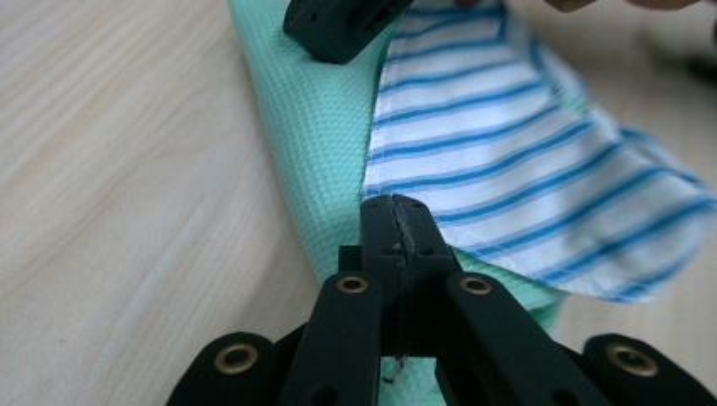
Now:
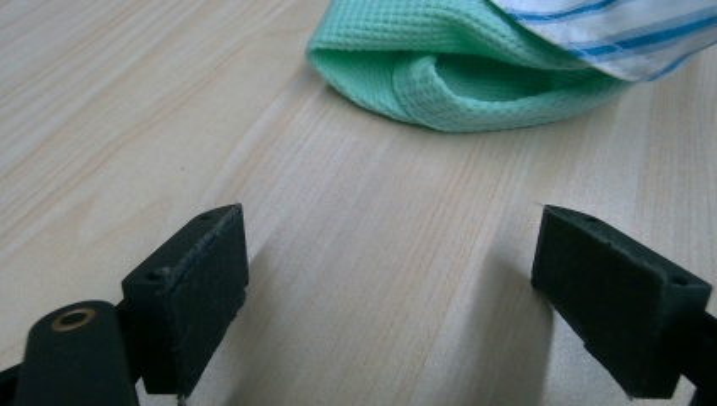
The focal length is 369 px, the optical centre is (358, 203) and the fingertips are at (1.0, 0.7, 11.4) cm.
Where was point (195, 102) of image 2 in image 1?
[77, 248]
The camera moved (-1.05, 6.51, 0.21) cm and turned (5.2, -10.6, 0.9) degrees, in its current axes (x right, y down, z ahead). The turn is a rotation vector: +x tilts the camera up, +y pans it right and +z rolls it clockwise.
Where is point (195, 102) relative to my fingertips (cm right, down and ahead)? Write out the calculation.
Same point in image 1: (77, 248)
Lens distortion: small
With the camera's turn undone = (77, 248) rotated by (-5.2, 10.6, -0.9) degrees = (170, 279)
Parallax in y = 279 - 102 = 177 px
Pixels from centre = 279 - 203 = 76 px
Depth = (focal length × move down - pixels from centre × move ahead) / parallax = (369 × 6.51 - 76 × 0.21) / 177 = (2402.19 - 15.96) / 177 = 2386.23 / 177 = 13.5 cm
Right of the camera = (x - centre x) × depth / focal length = (195 - 358) × 13.5 / 369 = -6.0 cm
Down from the camera = (y - centre y) × depth / focal length = (102 - 203) × 13.5 / 369 = -3.7 cm
Offset = (right, down, depth) - fingertips = (-6.0, -3.7, 13.5) - (1.0, 0.7, 11.4) = (-7.0, -4.4, 2.1) cm
Is that point where the fingertips would close? no
